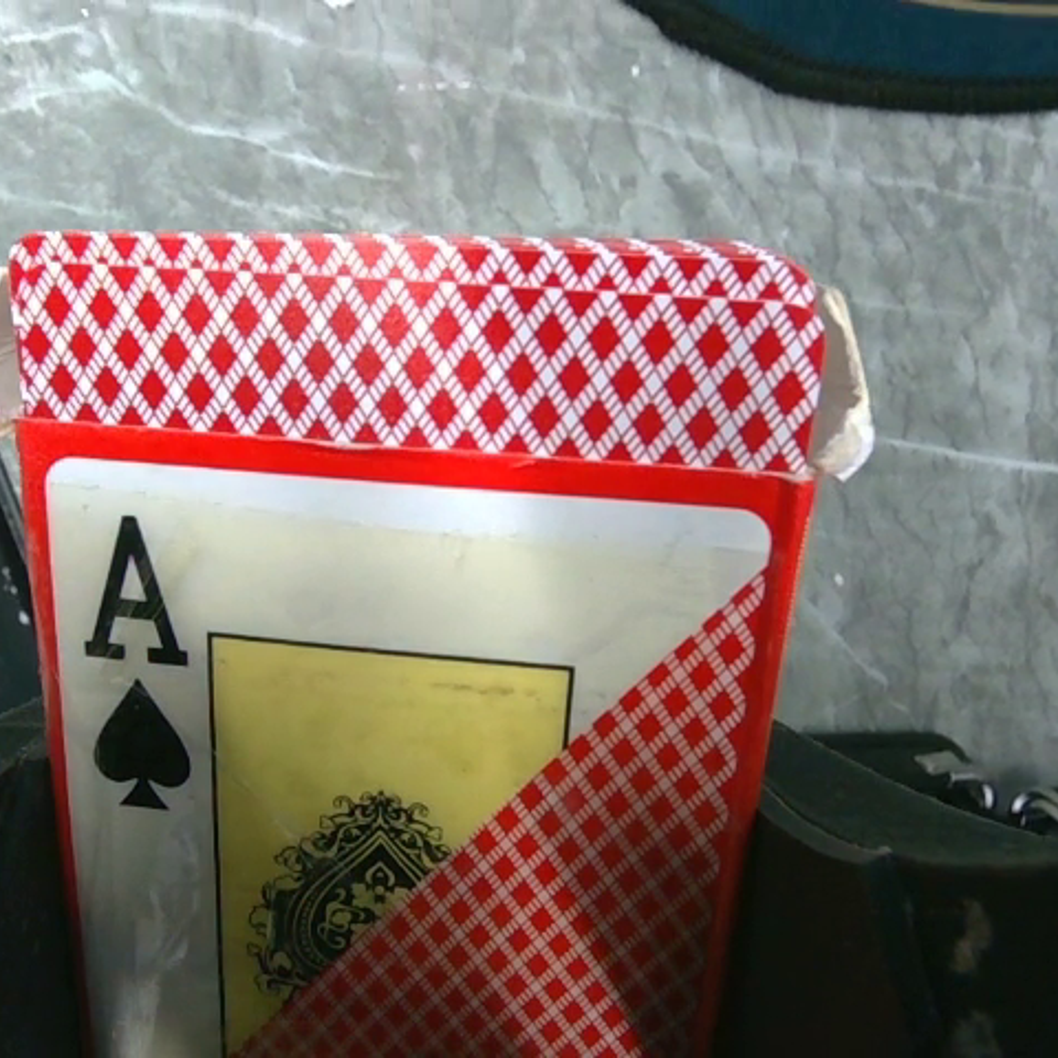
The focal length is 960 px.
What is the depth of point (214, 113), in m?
0.258
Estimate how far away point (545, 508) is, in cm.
7.4
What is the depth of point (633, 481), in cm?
7.3
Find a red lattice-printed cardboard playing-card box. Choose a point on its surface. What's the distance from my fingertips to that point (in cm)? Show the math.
Where the fingertips would meet: pixel (405, 645), depth ≈ 14.9 cm
Red lattice-printed cardboard playing-card box: pixel (422, 463), depth ≈ 7.5 cm
Ahead = object depth − fingertip depth = 7.5 − 14.9 = -7.4 cm
Right of the fingertips ≈ 0.4 cm
Down from the fingertips ≈ -2.3 cm
Straight-line distance = √(ahead² + right² + down²) = √((-7.4)² + 0.4² + (-2.3)²) = 7.8 cm
